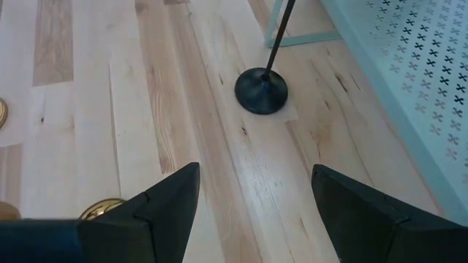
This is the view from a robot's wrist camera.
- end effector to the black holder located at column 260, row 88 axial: 19 cm
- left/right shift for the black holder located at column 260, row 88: right by 2 cm
